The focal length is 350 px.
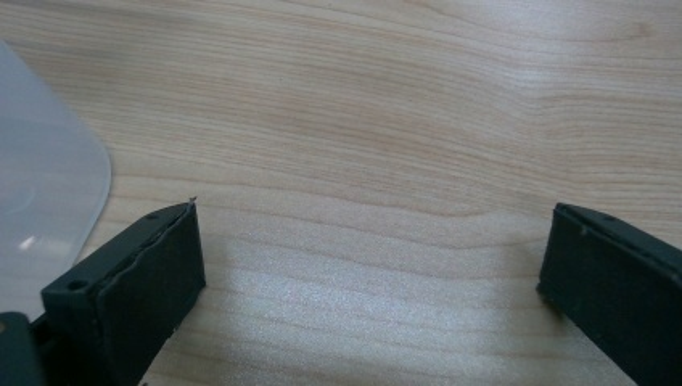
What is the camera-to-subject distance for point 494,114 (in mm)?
121

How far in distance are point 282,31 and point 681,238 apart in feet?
0.492

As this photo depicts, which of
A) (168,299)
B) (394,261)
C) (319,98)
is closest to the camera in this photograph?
(168,299)

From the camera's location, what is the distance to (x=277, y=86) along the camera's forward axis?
12.8cm

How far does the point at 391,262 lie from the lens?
9.8 centimetres

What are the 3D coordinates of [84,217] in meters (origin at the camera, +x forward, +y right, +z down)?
(0.104, -0.077, 0.008)

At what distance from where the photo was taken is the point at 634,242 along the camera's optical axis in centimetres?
6.3

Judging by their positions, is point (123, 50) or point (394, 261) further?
point (123, 50)

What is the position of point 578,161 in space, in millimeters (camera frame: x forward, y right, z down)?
(112, 77, -10)

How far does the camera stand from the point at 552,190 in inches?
4.22

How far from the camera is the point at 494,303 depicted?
93 millimetres

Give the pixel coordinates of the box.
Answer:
(41, 193)

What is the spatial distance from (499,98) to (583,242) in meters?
0.069

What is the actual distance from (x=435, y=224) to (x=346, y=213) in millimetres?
26

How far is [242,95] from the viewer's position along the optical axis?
0.414ft

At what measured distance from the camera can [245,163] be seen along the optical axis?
113 millimetres

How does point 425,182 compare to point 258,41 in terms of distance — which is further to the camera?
point 258,41

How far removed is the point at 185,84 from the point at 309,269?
8.4cm
